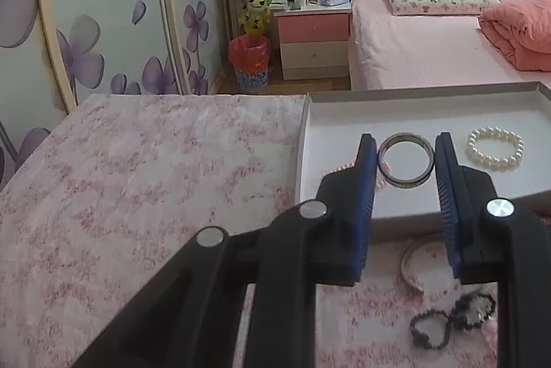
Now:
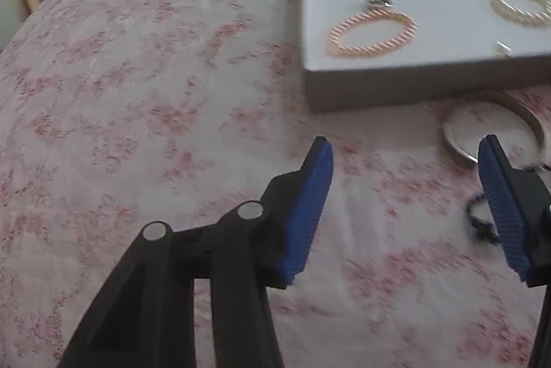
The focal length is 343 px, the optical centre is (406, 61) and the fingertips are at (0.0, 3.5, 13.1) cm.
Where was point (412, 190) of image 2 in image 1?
[371, 307]
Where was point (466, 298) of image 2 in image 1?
out of view
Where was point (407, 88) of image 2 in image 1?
[374, 233]
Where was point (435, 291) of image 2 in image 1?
out of view
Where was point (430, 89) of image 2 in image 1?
[398, 232]
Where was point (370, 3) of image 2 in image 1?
[359, 153]
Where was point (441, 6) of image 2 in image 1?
[419, 156]
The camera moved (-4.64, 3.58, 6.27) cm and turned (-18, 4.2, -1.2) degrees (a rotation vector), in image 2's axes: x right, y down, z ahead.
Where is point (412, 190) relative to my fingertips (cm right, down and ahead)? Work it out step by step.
Same point in image 1: (371, 307)
Lens distortion: too large to triangulate
Depth: about 17.1 cm
Right of the camera: about 0.3 cm
Down from the camera: about 6.8 cm
Offset = (right, down, depth) - fingertips = (0.3, 6.8, 17.1) - (0.0, 3.5, 13.1) = (0.3, 3.3, 4.0) cm
Would closing now pinch that exact spot? no
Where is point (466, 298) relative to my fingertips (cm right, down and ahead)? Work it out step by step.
Same point in image 1: out of view, so can't triangulate
Depth: about 12.8 cm
Right of the camera: about 2.7 cm
Down from the camera: about 10.9 cm
Offset = (right, down, depth) - fingertips = (2.7, 10.9, 12.8) - (0.0, 3.5, 13.1) = (2.7, 7.4, -0.3) cm
Would closing now pinch that exact spot? no
